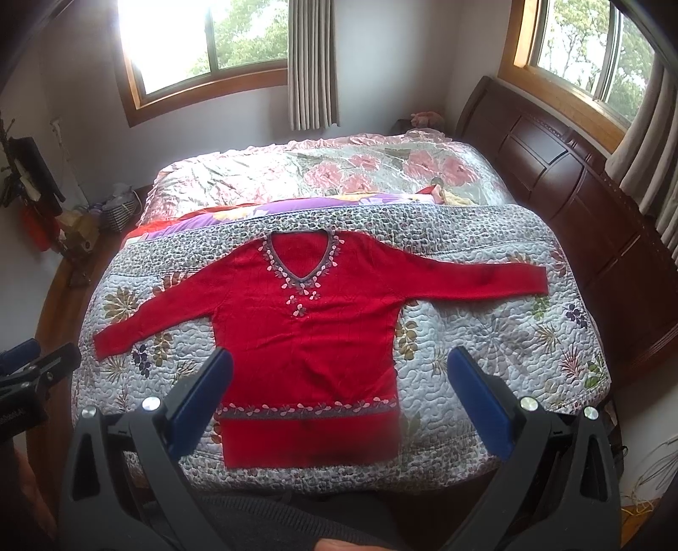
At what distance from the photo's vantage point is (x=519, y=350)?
1.709ft

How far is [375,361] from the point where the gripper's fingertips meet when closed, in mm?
439

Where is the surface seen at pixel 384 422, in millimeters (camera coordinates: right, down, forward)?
(88, 294, 468)

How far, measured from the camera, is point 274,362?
539 millimetres

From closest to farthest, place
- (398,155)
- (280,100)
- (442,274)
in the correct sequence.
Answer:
(442,274) < (398,155) < (280,100)

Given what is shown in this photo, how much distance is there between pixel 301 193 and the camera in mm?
1201

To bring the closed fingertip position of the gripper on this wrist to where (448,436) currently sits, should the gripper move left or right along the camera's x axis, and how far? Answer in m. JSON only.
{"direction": "right", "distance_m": 0.234}

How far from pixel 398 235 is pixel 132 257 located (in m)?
0.891

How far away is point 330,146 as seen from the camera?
1.424 metres

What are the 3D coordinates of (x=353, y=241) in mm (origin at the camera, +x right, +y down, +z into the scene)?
(33, -96, 685)

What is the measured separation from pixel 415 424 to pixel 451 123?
2132 mm

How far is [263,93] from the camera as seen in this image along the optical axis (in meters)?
1.562

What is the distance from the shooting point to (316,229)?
702 millimetres

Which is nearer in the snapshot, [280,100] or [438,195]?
[438,195]

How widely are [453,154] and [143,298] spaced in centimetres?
153.4

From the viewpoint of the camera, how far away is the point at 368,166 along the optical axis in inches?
51.61

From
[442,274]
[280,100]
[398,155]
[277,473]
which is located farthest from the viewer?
[280,100]

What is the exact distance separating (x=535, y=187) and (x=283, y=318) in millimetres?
1293

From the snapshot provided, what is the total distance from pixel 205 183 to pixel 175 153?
1030 mm

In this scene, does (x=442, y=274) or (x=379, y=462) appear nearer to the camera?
(x=379, y=462)

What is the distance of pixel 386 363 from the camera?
0.538 metres

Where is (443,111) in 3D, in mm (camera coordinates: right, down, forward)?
(892, -1462, 1812)

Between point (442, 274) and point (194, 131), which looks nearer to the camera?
point (442, 274)

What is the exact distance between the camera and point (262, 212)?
758mm

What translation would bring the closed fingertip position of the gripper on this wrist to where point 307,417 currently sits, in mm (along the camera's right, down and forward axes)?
(-71, 249, 348)

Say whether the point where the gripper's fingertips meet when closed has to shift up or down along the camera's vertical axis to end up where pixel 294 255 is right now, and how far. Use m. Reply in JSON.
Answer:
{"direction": "up", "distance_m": 0.096}

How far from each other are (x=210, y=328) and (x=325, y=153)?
1184mm
